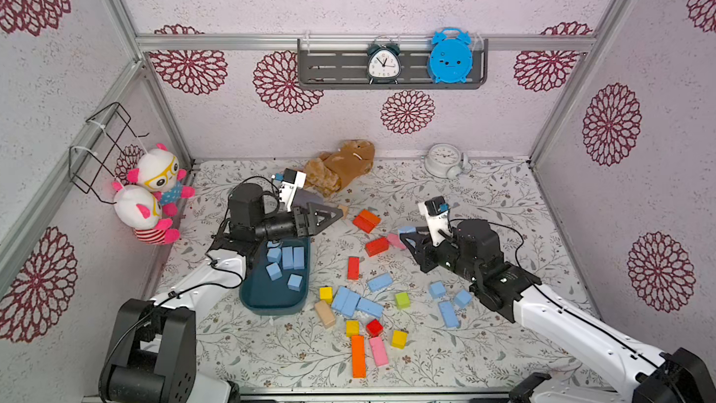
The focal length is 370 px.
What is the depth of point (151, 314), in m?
0.473
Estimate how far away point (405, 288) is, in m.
0.949
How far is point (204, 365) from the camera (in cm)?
83.1
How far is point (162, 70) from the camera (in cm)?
102.3
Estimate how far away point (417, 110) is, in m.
1.150
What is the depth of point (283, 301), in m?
0.924
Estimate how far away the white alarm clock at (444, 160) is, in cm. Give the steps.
Opposite edges: (430, 146), (459, 175)
Physical size ≈ 14.0 cm
Size in the image = √((459 − 430)² + (175 − 146)²) = 41 px
Depth = focal length × physical size ÷ size in the image = 370 × 14.0 ÷ 41 = 126.3 cm
